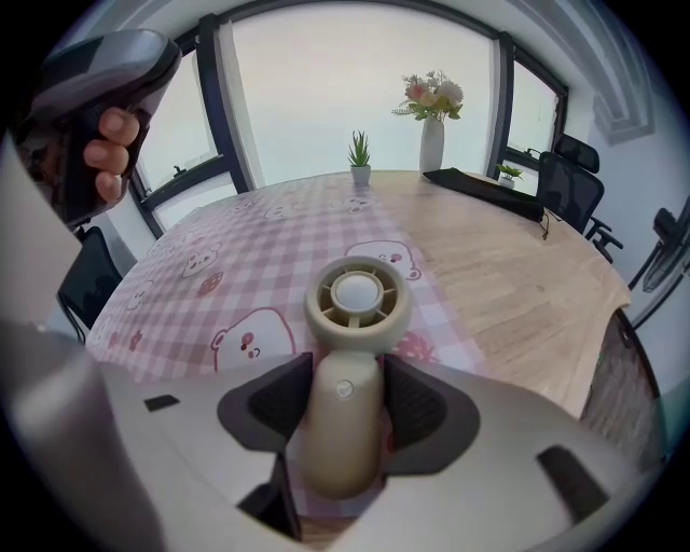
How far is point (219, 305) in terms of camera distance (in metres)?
0.155

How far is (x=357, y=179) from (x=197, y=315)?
0.450 m

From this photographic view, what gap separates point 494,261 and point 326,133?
3.249 ft

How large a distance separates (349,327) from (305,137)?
103.7 cm

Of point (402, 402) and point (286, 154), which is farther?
point (286, 154)

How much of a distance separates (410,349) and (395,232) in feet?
0.541

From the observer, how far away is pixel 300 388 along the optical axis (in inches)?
3.09

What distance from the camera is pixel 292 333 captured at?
0.422 feet

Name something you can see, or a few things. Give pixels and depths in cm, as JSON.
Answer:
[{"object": "small beige handheld fan", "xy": [347, 357], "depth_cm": 8.6}]

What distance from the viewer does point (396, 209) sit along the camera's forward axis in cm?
27.9

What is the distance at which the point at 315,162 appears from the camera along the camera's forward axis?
0.826 m

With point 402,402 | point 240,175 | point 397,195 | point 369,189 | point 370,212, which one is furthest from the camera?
point 240,175

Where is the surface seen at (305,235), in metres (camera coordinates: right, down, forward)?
(-0.064, -0.061, 0.239)

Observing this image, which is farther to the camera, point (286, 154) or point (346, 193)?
point (286, 154)

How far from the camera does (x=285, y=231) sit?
257 millimetres

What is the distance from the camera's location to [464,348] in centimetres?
10.4

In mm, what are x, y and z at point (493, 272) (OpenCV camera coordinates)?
(173, -4, 155)

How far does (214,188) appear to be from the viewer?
2.489 ft
